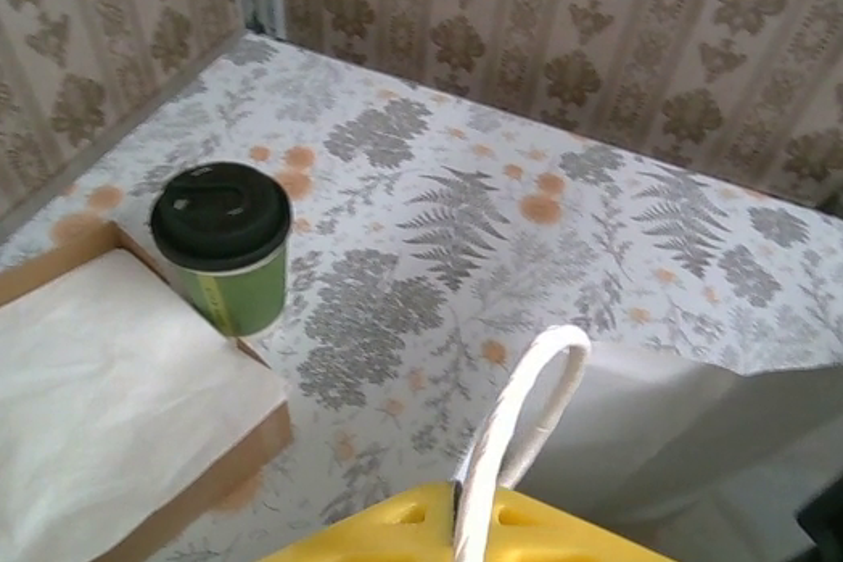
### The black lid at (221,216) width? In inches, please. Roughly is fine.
3 in.

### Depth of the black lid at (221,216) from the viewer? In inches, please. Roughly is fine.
15 in.

